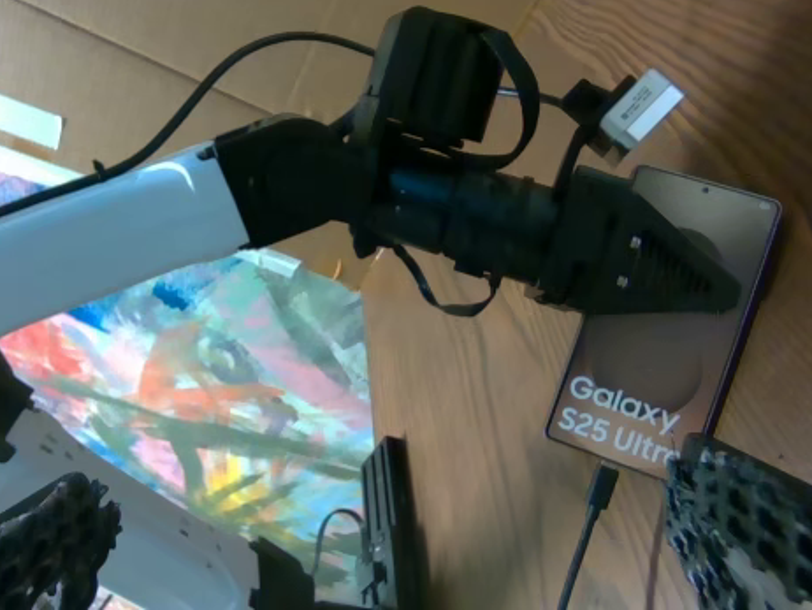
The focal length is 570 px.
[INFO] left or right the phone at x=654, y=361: right
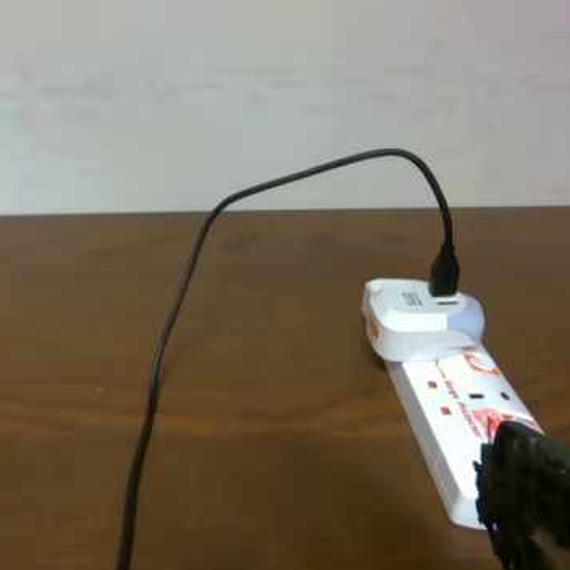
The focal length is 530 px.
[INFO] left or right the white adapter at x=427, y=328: right
